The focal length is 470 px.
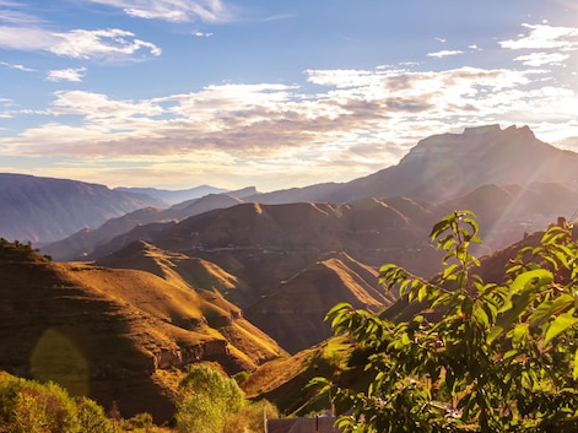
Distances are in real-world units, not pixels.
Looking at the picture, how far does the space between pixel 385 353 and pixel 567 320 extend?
3.15 m

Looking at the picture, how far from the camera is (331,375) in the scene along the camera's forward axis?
56363mm

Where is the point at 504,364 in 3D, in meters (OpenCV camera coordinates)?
(1.92, 1.32, 4.13)

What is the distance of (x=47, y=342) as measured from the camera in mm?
74143

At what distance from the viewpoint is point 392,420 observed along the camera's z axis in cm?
432

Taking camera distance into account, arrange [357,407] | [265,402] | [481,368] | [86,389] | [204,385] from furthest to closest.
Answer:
[86,389], [204,385], [265,402], [357,407], [481,368]

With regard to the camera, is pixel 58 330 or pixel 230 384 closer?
pixel 230 384

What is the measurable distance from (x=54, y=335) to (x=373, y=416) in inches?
3260

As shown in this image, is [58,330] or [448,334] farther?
[58,330]

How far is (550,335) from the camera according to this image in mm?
1836

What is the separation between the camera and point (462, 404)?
14.1 feet

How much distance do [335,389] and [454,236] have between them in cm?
194

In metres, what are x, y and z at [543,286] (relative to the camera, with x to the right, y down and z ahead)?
(1.25, 0.34, 2.29)

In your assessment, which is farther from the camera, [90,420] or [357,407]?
[90,420]

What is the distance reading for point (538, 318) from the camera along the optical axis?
2.01 m

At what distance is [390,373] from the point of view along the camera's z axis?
4634 millimetres

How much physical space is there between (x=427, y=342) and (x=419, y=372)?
0.30m

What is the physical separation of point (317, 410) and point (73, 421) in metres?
22.6

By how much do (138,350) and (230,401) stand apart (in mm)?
28646

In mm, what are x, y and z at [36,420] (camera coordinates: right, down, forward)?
(-19464, 15719, 36479)

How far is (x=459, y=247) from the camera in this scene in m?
4.37

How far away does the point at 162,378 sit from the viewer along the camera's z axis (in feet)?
252

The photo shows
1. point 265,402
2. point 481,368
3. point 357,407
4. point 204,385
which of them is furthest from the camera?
point 204,385
